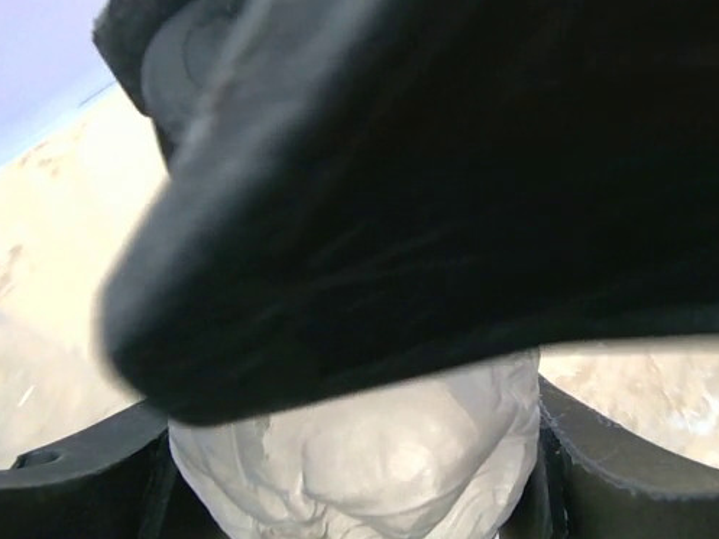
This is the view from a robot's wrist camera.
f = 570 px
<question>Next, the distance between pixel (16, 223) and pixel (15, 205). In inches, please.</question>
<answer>0.9 in</answer>
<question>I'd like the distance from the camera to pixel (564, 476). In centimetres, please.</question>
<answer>7.2 cm</answer>
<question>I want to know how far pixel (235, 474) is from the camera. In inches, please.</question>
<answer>3.1 in</answer>
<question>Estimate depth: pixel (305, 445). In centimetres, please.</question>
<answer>7.7 cm</answer>
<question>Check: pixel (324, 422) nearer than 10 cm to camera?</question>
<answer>Yes</answer>
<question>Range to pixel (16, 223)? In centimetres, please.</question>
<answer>54.6 cm</answer>
